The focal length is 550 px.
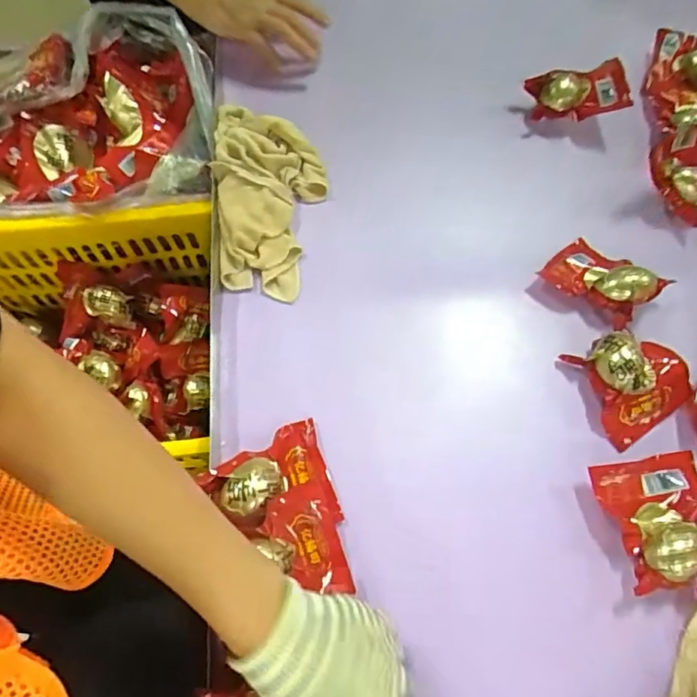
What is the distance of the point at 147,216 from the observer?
2.108 ft

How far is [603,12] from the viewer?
1.04m

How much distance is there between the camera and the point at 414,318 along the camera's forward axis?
58.1 centimetres

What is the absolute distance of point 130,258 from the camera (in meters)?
0.70

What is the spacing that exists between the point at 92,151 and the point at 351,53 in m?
0.66

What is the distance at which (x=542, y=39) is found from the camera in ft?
3.61

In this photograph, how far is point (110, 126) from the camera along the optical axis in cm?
68.5

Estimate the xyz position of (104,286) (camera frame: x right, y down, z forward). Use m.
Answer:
(-0.315, -0.080, 0.703)

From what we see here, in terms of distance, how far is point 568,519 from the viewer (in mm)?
489

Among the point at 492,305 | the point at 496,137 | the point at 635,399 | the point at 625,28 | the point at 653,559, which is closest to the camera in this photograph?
the point at 653,559

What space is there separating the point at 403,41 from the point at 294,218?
744mm

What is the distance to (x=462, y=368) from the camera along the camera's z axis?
54.9 cm

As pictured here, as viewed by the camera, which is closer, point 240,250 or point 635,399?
point 635,399

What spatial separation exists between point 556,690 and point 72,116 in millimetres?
786

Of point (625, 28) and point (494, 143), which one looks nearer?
point (494, 143)

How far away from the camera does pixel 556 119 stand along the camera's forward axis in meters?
0.66

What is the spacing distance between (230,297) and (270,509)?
0.23 metres

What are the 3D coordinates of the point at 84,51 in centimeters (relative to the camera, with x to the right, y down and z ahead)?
(-31.1, -35.0, 64.2)

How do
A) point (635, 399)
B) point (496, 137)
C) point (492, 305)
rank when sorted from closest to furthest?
point (635, 399)
point (492, 305)
point (496, 137)

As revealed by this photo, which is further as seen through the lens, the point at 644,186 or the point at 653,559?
the point at 644,186

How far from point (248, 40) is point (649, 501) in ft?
2.20

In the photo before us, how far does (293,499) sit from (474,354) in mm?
231

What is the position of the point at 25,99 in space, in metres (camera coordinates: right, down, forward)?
(-0.391, -0.301, 0.659)
